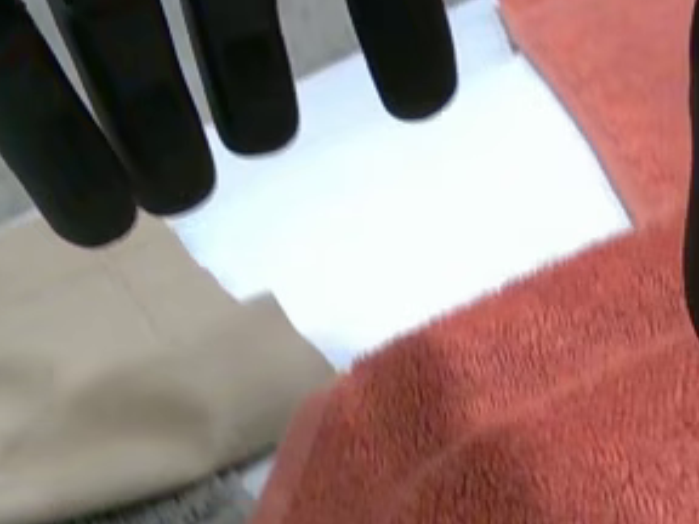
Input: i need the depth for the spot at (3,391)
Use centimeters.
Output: 34
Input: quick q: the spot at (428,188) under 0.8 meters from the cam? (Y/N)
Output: Y
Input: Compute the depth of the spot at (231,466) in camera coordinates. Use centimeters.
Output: 26
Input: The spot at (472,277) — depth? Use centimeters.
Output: 33
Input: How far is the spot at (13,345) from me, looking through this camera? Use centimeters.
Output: 36
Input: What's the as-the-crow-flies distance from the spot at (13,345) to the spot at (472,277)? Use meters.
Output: 0.17
